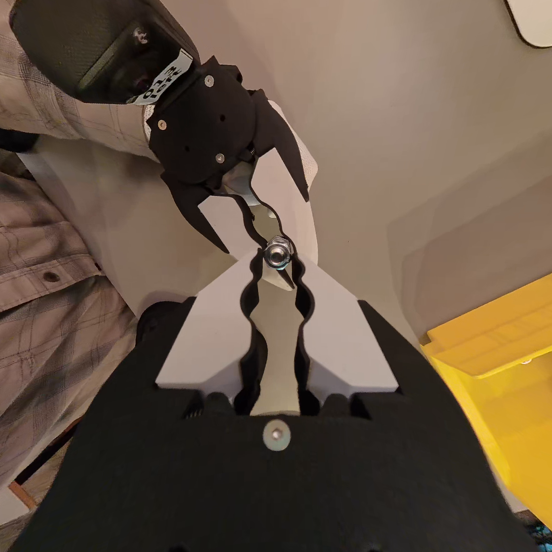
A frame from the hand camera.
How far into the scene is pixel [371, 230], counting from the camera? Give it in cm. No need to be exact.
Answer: 27 cm
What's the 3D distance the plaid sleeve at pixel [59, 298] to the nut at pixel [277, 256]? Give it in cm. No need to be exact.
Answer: 26 cm
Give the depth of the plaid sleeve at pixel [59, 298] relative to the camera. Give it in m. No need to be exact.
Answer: 0.25 m
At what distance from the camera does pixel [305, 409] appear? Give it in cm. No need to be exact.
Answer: 33 cm
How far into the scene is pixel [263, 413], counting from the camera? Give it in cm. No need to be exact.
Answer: 35 cm
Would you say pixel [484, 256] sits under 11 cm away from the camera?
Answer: no
